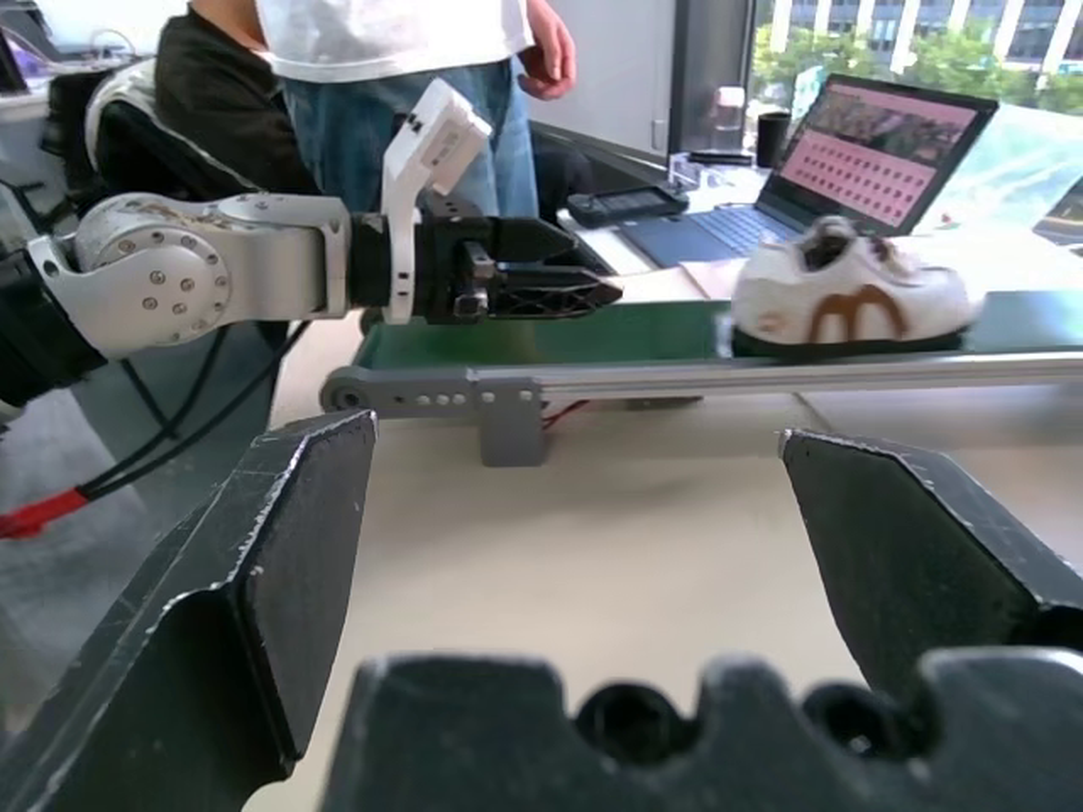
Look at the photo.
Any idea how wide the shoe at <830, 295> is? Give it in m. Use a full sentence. The shoe at <830, 295> measures 0.071m across.
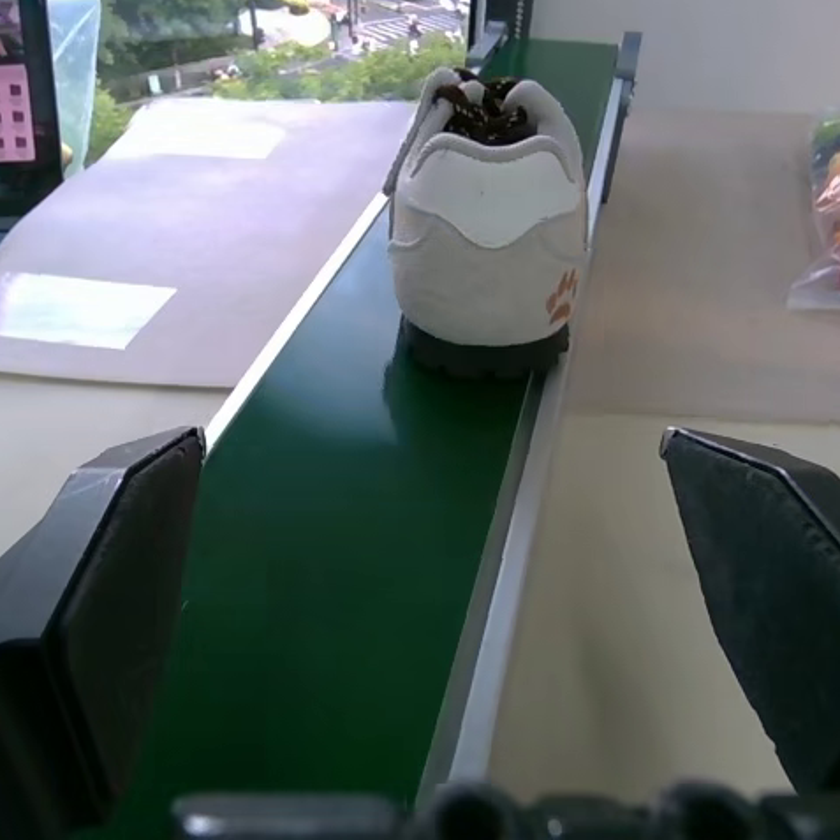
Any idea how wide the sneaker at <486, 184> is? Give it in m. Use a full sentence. The sneaker at <486, 184> measures 0.048m across.
